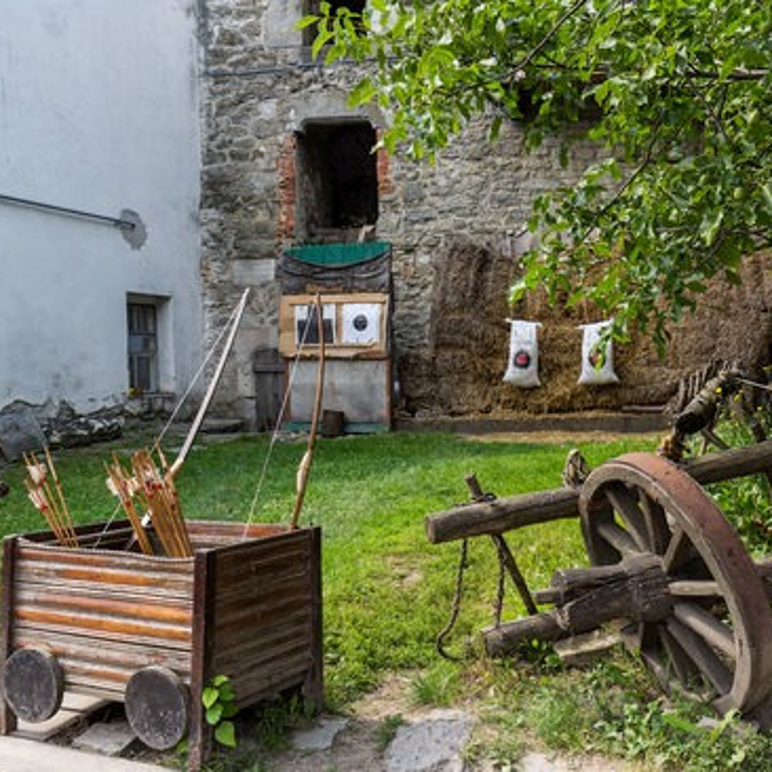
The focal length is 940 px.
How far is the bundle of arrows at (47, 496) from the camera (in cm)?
333.0
